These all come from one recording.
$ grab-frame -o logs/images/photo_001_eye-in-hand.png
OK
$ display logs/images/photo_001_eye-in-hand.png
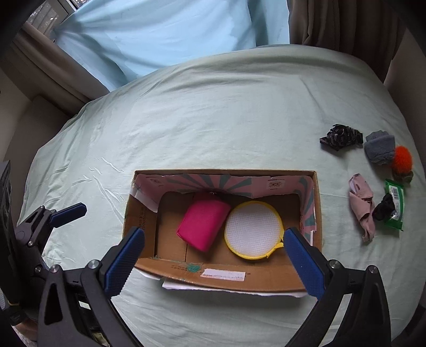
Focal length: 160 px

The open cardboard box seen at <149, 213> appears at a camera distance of 30.9 centimeters.
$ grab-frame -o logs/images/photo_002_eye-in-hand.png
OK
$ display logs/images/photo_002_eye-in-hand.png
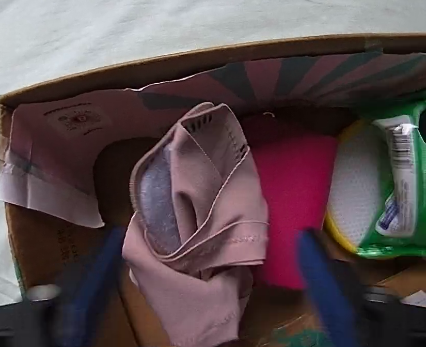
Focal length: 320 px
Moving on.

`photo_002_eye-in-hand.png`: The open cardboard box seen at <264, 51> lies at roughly 12.4 centimeters from the camera.
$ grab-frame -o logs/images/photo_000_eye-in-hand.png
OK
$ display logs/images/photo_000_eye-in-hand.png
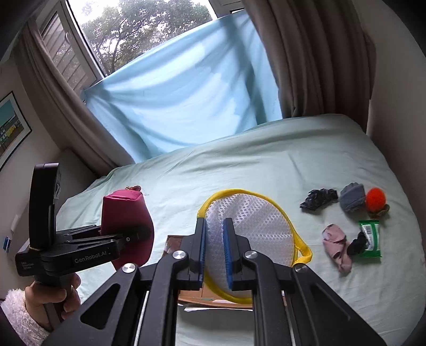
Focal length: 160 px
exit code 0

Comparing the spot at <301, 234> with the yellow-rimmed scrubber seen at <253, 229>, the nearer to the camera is the yellow-rimmed scrubber seen at <253, 229>.
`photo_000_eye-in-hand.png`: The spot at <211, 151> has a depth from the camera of 70.1 centimeters.
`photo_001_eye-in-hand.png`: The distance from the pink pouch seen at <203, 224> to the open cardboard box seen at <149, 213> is 11.8 centimeters.
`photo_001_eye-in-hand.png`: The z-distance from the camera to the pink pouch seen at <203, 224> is 27.3 centimeters.
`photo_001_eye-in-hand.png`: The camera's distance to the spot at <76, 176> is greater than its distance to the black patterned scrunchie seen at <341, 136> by 27.3 centimeters.
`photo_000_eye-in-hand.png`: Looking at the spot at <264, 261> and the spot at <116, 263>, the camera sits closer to the spot at <264, 261>.
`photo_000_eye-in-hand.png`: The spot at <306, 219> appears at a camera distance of 39.4 centimeters.
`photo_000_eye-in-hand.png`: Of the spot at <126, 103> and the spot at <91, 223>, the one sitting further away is the spot at <126, 103>.
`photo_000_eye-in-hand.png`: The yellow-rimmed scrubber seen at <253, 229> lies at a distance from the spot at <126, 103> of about 112.7 centimeters.
